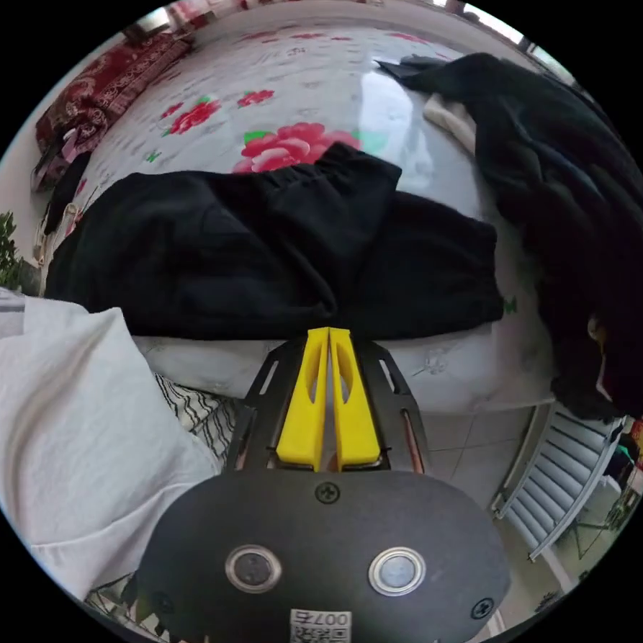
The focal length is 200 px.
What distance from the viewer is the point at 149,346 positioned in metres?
0.21

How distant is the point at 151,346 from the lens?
8.40 inches

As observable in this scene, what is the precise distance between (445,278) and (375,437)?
0.640 ft

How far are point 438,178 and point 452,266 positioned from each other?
5.27 inches

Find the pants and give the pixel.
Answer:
[212,251]

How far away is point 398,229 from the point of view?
195 mm

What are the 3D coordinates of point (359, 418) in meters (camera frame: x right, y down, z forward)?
(0.014, 0.035, 0.066)

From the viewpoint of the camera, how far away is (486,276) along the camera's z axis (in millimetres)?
191

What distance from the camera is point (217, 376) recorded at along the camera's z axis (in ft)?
0.69

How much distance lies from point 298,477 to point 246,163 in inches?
13.28

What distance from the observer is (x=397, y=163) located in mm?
210

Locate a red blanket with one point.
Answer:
(109, 85)

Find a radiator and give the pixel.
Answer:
(570, 489)

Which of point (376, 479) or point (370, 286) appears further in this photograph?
point (370, 286)

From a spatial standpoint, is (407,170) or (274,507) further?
(407,170)

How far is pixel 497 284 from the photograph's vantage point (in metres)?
0.19

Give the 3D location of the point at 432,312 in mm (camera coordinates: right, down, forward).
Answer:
(114, -11, 188)

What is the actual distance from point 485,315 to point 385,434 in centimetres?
21.5

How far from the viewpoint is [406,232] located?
7.64 inches
